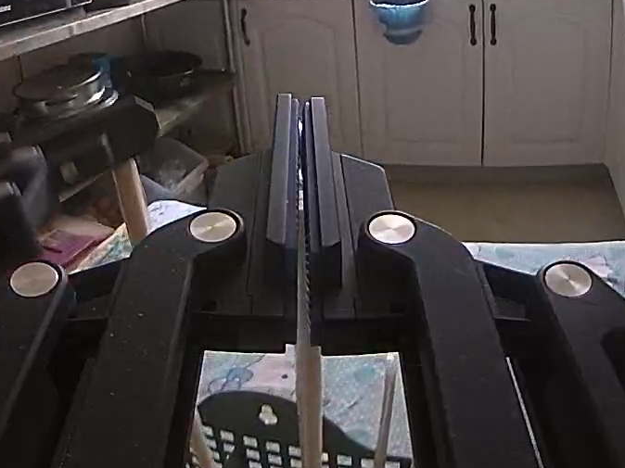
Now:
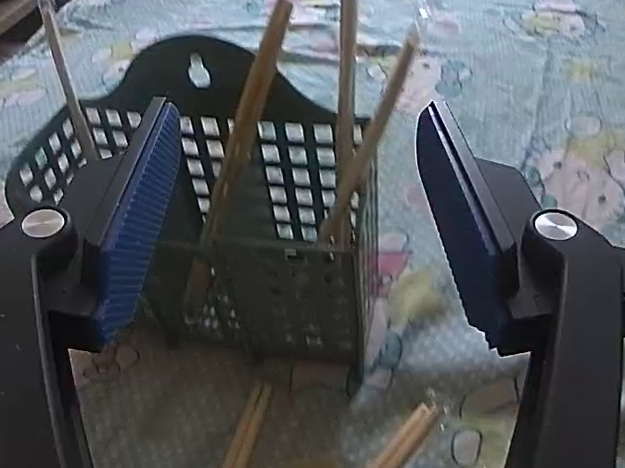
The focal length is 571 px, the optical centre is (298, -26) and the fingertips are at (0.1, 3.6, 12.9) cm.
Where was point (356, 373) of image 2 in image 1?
out of view
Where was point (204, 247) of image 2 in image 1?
out of view
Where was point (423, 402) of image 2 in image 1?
out of view
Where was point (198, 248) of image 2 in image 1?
out of view
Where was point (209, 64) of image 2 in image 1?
[276, 411]
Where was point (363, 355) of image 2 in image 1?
out of view
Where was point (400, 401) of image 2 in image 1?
out of view
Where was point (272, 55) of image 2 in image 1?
[315, 409]
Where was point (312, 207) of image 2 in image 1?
out of view
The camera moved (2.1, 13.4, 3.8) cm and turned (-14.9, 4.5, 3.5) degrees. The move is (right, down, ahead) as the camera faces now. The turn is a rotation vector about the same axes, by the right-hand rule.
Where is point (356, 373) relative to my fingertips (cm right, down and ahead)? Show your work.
Same point in image 1: out of view, so can't triangulate
Depth ≈ 23.7 cm
Right of the camera ≈ 2.9 cm
Down from the camera ≈ 20.3 cm
From the fingertips = (right, down, depth) - fingertips = (2.9, 20.3, 23.7) - (0.1, 3.6, 12.9) = (2.8, 16.7, 10.8) cm
Would closing now pinch that exact spot? no
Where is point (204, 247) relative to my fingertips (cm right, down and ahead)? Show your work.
Same point in image 1: out of view, so can't triangulate
Depth ≈ 21.9 cm
Right of the camera ≈ -4.0 cm
Down from the camera ≈ 11.6 cm
From the fingertips = (right, down, depth) - fingertips = (-4.0, 11.6, 21.9) - (0.1, 3.6, 12.9) = (-4.1, 8.0, 9.0) cm
Would closing now pinch that exact spot? no
